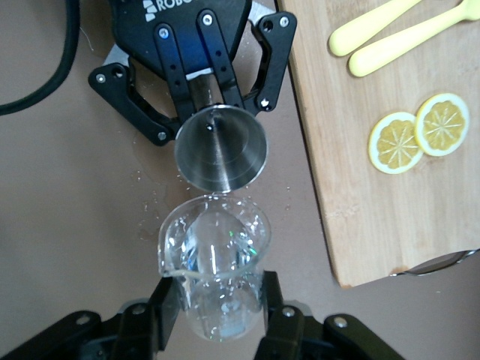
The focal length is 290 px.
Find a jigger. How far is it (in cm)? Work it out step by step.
Position in the image: (221, 157)
Opposite edges: (179, 170), (263, 128)
Size in the image = sqrt((263 - 179)^2 + (170 - 128)^2) = 94 px
Real size: about 4.6 cm
Distance = focal length * real size / size in the image = 290 * 4.6 / 94 = 14.2 cm
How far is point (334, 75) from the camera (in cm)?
25.4
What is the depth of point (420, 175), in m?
0.289
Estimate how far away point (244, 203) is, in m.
0.163
